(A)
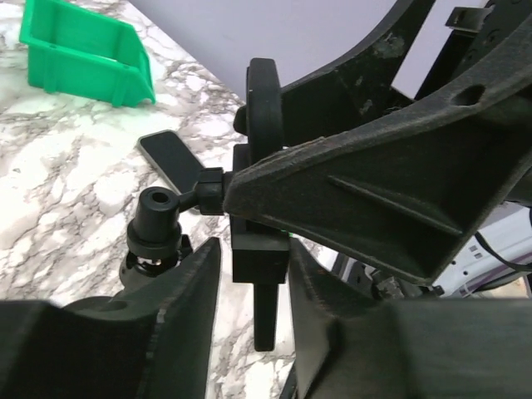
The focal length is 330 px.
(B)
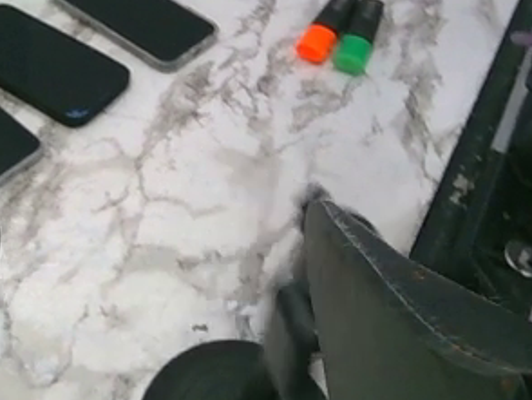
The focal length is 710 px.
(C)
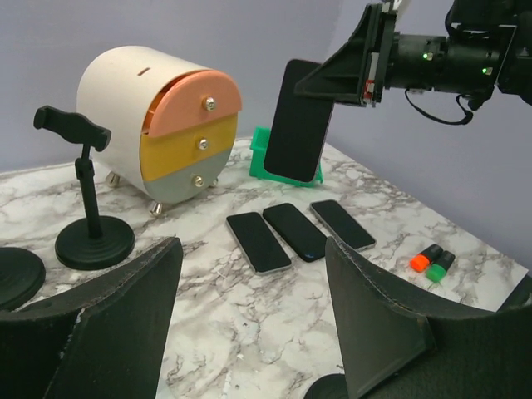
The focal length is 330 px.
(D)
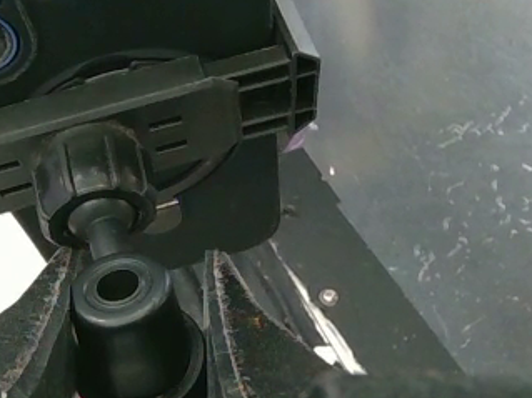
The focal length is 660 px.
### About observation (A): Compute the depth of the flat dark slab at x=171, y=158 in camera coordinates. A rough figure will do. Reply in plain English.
It's roughly 0.50 meters from the lens.

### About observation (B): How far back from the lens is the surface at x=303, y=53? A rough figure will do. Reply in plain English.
It's 0.61 meters away.

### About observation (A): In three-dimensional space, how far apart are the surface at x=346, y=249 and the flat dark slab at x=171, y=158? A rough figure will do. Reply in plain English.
Estimated: 0.43 meters.

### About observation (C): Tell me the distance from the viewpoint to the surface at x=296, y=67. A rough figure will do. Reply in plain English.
Maybe 0.40 meters.

